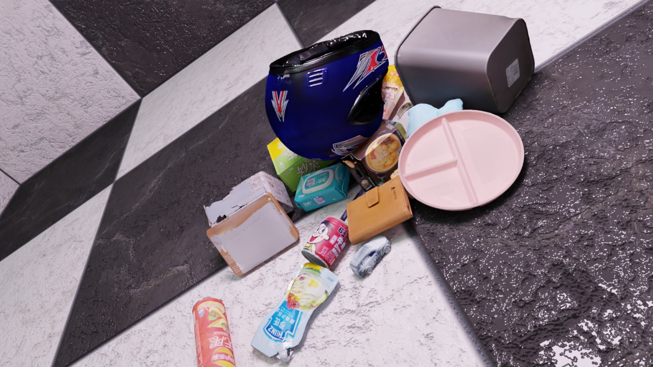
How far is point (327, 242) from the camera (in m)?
0.906
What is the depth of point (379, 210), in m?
0.896
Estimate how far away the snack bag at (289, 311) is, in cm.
88.0
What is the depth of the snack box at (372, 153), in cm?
99.0
